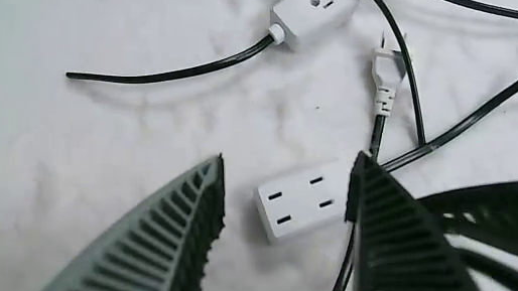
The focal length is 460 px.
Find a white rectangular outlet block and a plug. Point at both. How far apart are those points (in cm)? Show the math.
White rectangular outlet block: at (302, 200), depth ≈ 21.2 cm
Plug: at (322, 3), depth ≈ 24.9 cm
Gap across the image ≈ 9.9 cm
Depth gap = 24.9 - 21.2 = 3.7 cm
Total distance = sqrt(gap across the image^2 + depth gap^2) = sqrt(9.9^2 + 3.7^2) = 10.6 cm
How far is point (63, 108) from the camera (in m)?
0.24
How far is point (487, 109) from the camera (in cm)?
23.2
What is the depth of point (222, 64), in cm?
24.3
